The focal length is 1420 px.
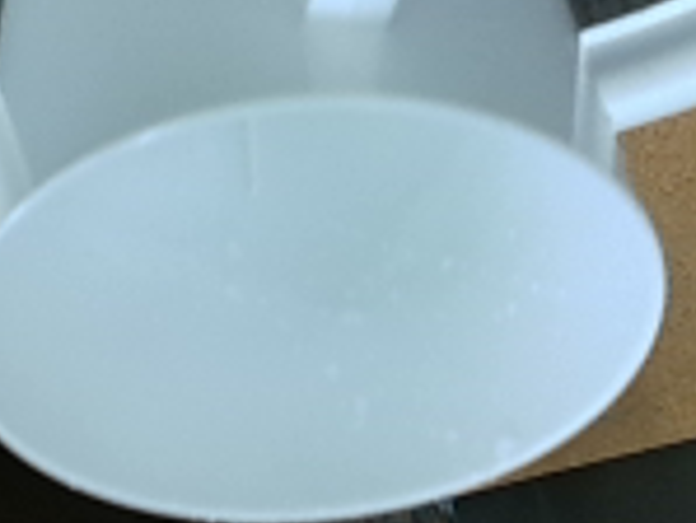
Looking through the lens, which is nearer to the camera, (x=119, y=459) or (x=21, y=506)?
(x=119, y=459)

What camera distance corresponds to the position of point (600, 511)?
0.754m

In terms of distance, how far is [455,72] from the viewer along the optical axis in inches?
4.95

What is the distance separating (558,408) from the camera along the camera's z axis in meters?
0.168

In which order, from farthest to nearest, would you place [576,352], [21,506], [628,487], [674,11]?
[628,487], [21,506], [674,11], [576,352]

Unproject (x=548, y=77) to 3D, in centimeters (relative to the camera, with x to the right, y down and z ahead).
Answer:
(1.9, -1.7, 13.3)

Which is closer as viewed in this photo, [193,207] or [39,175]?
[39,175]

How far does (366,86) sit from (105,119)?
0.93 inches

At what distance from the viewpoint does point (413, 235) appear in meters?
0.194

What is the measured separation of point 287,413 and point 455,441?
22 mm

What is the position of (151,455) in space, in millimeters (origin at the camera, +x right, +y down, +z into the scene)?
(-24, 23, 173)

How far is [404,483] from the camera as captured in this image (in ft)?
0.577

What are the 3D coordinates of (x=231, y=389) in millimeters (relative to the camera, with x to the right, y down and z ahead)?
(-15, 16, 183)

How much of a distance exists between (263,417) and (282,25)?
0.069 m

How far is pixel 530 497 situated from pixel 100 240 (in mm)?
613

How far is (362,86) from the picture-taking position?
121mm

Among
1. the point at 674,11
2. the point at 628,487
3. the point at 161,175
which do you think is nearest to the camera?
the point at 161,175

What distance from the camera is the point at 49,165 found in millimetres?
127

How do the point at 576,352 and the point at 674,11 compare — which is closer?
the point at 576,352

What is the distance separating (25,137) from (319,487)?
65mm

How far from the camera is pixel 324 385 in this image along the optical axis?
0.185 metres

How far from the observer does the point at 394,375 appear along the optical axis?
0.603 ft
